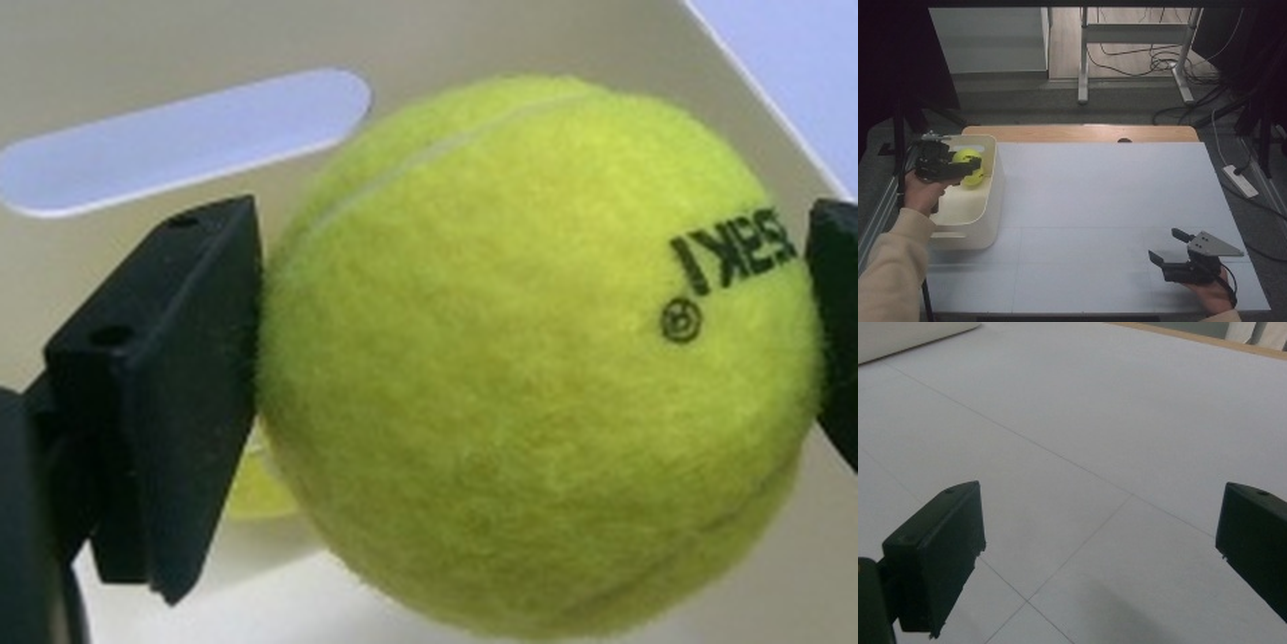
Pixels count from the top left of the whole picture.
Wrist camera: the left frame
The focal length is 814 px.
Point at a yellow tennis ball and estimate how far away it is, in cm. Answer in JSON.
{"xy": [537, 357], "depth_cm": 8.4}
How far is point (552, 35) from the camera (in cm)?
17.0
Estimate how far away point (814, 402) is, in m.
0.100
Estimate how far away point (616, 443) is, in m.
0.084
